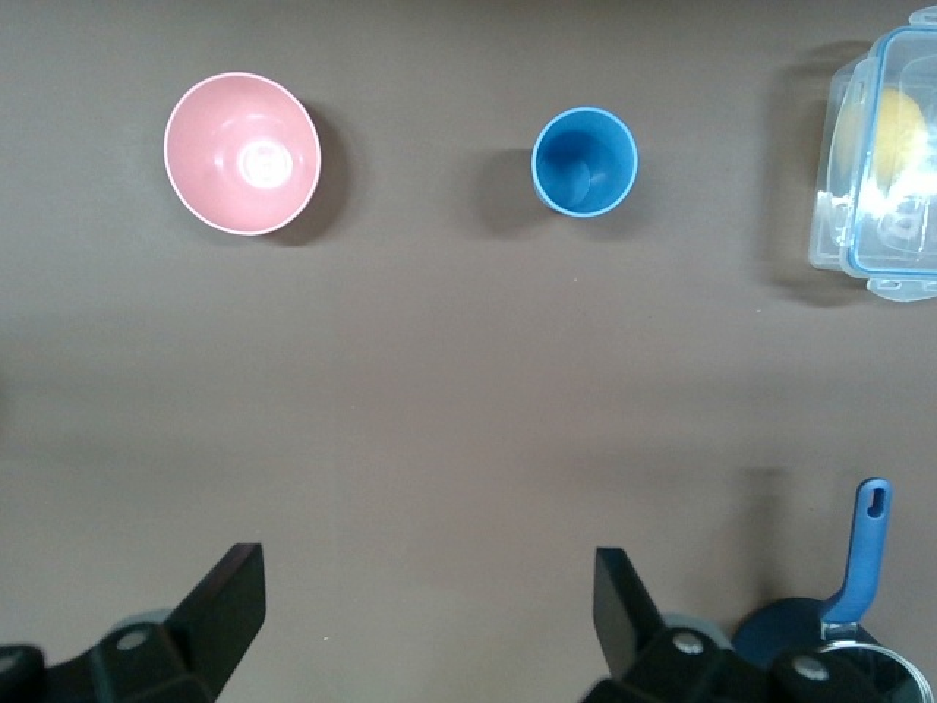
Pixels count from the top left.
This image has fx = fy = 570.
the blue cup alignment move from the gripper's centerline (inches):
right: 4.6, up: 7.7
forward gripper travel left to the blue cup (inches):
15.1
